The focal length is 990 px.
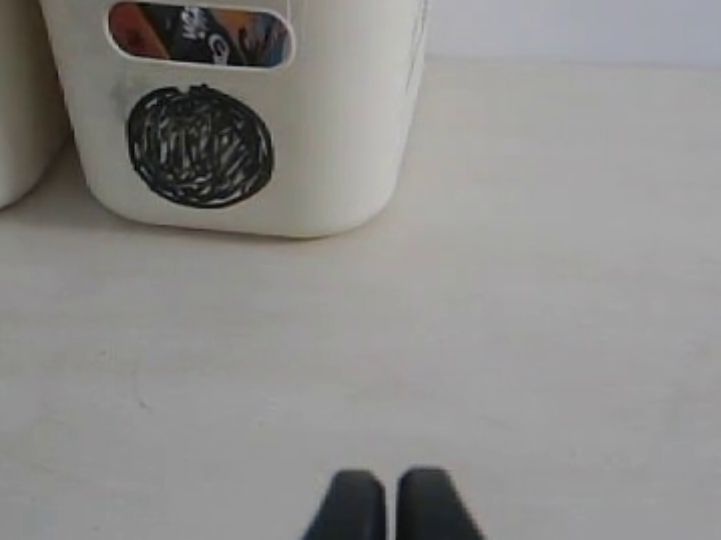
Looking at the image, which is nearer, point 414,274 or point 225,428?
point 225,428

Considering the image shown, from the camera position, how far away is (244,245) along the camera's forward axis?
0.485m

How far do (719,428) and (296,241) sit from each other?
0.216 m

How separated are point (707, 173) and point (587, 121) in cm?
8.4

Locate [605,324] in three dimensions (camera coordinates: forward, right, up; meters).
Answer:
(0.435, 0.109, -0.024)

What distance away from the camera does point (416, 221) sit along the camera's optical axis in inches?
19.83

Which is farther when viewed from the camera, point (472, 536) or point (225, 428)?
point (225, 428)

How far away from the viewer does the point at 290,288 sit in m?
0.457

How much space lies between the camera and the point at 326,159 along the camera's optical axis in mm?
453

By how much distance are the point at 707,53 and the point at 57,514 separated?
1.641 ft

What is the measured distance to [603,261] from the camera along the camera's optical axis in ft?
1.556

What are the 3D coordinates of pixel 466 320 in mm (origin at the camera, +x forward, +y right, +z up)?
(438, 47, -22)

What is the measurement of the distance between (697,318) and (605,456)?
10.3 cm

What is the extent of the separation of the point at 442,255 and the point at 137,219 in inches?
5.92

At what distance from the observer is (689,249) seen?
0.482m

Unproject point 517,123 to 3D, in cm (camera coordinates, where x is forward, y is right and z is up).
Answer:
(59.3, 9.5, 8.8)

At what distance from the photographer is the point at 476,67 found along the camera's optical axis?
0.660 m

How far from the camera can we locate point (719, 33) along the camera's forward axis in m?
0.635

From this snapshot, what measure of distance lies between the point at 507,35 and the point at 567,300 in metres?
0.266

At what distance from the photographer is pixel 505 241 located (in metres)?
0.489

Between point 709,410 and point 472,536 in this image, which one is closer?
point 472,536

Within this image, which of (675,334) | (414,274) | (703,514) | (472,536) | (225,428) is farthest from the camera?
(414,274)

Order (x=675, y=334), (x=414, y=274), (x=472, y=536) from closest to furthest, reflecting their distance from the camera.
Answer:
(x=472, y=536)
(x=675, y=334)
(x=414, y=274)
